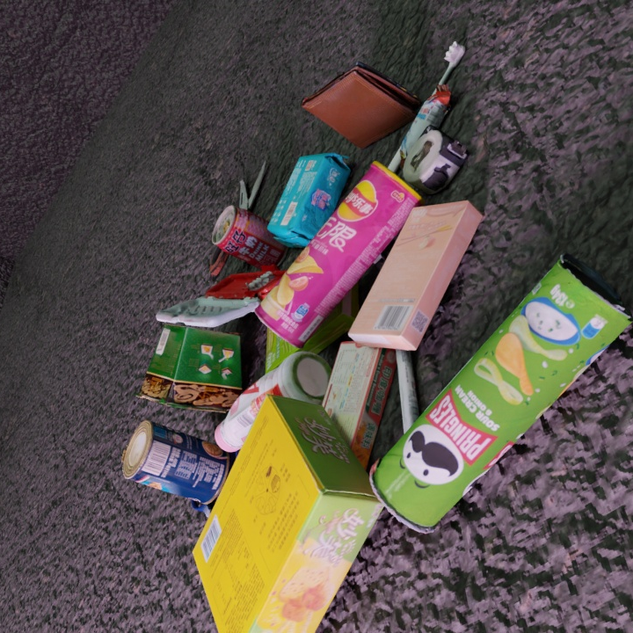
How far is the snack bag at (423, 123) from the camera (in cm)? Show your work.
Endpoints: (445, 85), (404, 158)
True size ≈ 9.7 cm
Apparent size = √((445 − 404)² + (158 − 85)²) = 84 px
Focal length ≈ 810 px
Depth = focal length × true size ÷ apparent size = 810 × 9.7 ÷ 84 = 93.5 cm
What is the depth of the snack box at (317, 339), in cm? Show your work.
Endpoints: (265, 354), (358, 308)
True size ≈ 12.4 cm
Apparent size = √((358 − 265)² + (354 − 308)²) = 104 px
Depth = focal length × true size ÷ apparent size = 810 × 12.4 ÷ 104 = 96.6 cm
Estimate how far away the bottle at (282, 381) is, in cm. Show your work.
Endpoints: (214, 432), (329, 367)
True size ≈ 15.3 cm
Apparent size = √((329 − 214)² + (432 − 367)²) = 132 px
Depth = focal length × true size ÷ apparent size = 810 × 15.3 ÷ 132 = 93.9 cm
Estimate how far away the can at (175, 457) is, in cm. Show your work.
Endpoints: (126, 447), (224, 480)
True size ≈ 12.7 cm
Apparent size = √((224 − 126)² + (480 − 447)²) = 103 px
Depth = focal length × true size ÷ apparent size = 810 × 12.7 ÷ 103 = 99.9 cm
